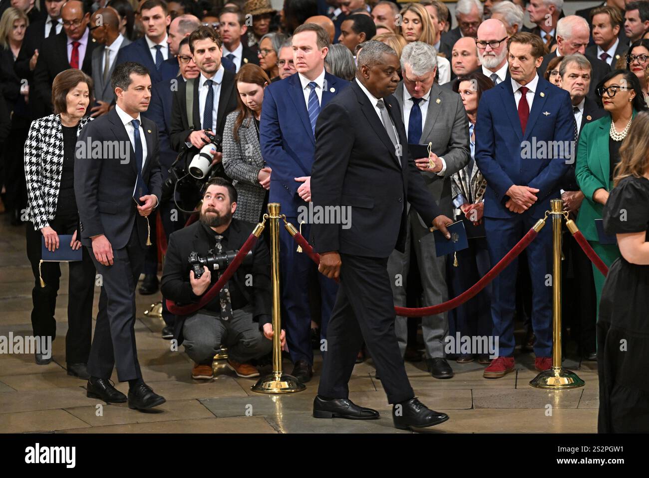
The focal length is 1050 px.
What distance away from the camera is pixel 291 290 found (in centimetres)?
725

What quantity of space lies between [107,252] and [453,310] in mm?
2755

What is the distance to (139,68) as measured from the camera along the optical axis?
652cm

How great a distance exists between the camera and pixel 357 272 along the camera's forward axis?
5898 millimetres

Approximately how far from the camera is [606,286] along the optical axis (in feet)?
16.6

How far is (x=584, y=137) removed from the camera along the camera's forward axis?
7.23m

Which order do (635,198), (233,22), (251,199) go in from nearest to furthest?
(635,198) < (251,199) < (233,22)

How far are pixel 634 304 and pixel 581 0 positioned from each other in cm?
876

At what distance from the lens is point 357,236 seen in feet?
19.2

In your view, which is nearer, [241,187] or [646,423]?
[646,423]

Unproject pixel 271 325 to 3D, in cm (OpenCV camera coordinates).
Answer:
(-36, 59, 721)

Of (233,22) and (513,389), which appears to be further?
(233,22)

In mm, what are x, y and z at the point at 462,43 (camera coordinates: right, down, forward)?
(1108, -1568, 8430)

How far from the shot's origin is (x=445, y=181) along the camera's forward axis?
748cm

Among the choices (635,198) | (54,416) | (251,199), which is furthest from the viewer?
(251,199)

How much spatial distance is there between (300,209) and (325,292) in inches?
24.5

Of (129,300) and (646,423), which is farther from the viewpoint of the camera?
(129,300)

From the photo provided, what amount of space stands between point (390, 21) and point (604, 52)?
6.55 feet

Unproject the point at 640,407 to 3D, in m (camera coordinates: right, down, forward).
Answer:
(1.47, 0.79, 4.90)

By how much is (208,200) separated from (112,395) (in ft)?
5.08

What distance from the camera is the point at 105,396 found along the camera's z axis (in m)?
6.66

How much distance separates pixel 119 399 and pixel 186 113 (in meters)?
2.55

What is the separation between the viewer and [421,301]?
836cm
